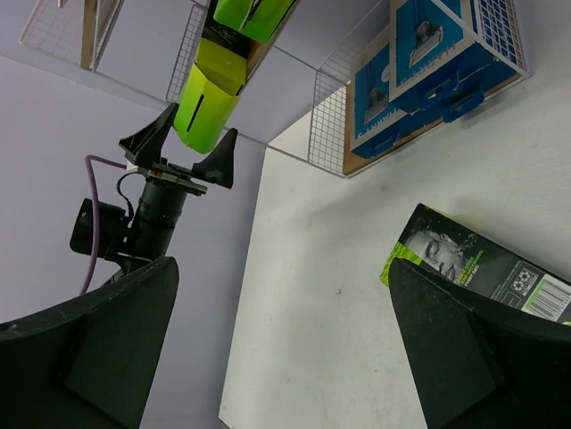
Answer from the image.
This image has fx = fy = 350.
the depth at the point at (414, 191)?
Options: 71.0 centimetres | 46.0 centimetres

46.0 centimetres

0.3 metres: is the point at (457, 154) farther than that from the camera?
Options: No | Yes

Yes

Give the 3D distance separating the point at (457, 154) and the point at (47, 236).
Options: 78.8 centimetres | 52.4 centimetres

78.8 centimetres

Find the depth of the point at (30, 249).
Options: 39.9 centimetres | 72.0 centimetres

72.0 centimetres

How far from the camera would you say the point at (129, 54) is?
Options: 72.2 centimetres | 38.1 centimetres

72.2 centimetres

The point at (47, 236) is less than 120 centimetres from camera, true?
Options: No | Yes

Yes

